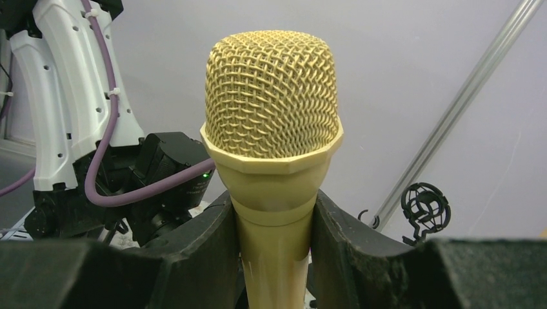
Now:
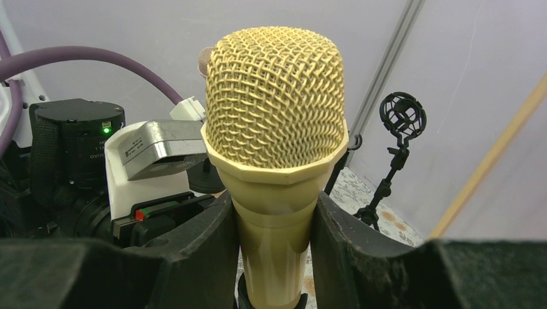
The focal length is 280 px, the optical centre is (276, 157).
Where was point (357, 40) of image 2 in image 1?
[397, 126]
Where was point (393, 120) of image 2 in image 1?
[414, 210]
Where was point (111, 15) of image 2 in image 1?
[187, 73]
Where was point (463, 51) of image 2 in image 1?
[503, 157]
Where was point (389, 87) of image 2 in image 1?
[425, 175]
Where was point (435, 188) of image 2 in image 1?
hidden
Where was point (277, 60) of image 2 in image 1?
moved
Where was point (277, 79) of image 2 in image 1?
moved
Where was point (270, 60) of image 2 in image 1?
moved
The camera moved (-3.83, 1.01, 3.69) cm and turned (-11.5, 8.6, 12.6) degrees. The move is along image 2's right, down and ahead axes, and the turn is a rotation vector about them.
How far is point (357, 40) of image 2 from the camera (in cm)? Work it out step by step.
Match in image 1: (397, 126)
Lens distortion: small
Without the rotation = (397, 126) rotated by (11.5, -8.6, -12.6) degrees = (339, 49)
Shift in x = 339 − 357 = -18 px
Pixels from centre = 339 − 276 = 63 px
Depth = (focal length × move right − pixels from centre × move ahead) ÷ shift = (280 × (-3.83) − 63 × 3.69) ÷ (-18) = (-1072.4 − 232.47) ÷ (-18) = -1304.87 ÷ (-18) = 72.5 cm
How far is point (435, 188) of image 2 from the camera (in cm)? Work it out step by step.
Match in image 1: hidden, so can't triangulate
Depth by eye ≈ 68.6 cm
